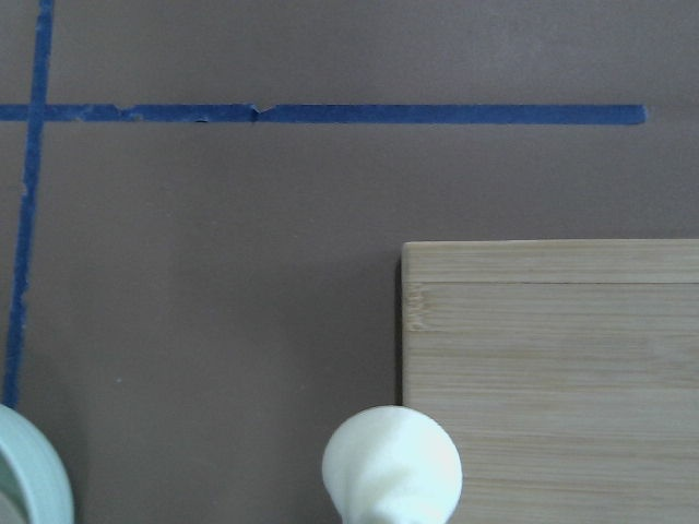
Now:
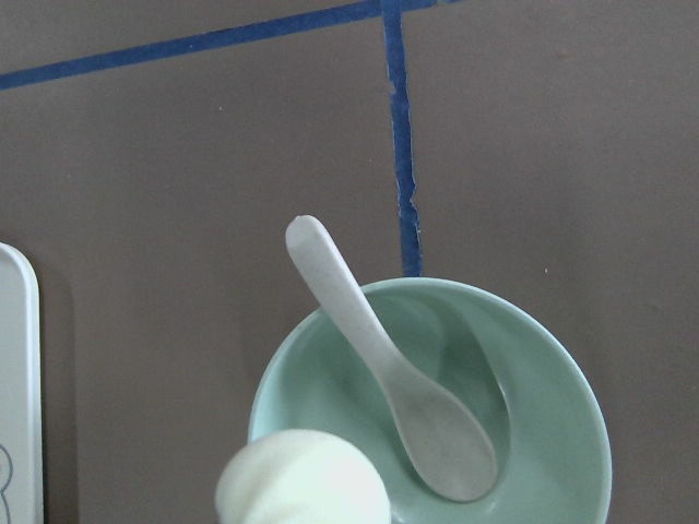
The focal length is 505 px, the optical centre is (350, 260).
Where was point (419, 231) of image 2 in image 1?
[24, 326]
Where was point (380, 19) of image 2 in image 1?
[25, 123]
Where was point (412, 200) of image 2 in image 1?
[22, 297]
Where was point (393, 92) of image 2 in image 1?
[24, 194]
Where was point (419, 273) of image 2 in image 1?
[18, 365]
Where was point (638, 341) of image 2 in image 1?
[180, 453]
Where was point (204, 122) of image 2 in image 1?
out of view
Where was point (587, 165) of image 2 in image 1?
[167, 291]
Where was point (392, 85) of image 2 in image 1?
[24, 188]
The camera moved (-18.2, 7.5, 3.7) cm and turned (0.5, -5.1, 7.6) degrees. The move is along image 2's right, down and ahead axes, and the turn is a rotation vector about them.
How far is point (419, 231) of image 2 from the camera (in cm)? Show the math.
Match in image 1: (24, 326)
Lens distortion: small
Without the rotation = (24, 326) rotated by (-0.5, 5.1, -7.6) degrees = (95, 365)
Disparity in x = 95 - 419 = -324 px
Pixels from centre = 95 - 350 = -255 px
Depth = (focal length * move right - pixels from centre * move ahead) / disparity = (505 * (-18.2) - (-255) * 3.7) / (-324) = (-9191 - (-943.5)) / (-324) = -8247.5 / (-324) = 25.5 cm
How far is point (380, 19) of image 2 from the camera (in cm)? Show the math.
Match in image 1: (25, 123)
Lens distortion: small
Without the rotation = (25, 123) rotated by (-0.5, 5.1, -7.6) degrees = (72, 174)
Disparity in x = 72 - 380 = -308 px
Pixels from centre = 72 - 350 = -278 px
Depth = (focal length * move right - pixels from centre * move ahead) / disparity = (505 * (-18.2) - (-278) * 3.7) / (-308) = (-9191 - (-1028.6)) / (-308) = -8162.4 / (-308) = 26.5 cm
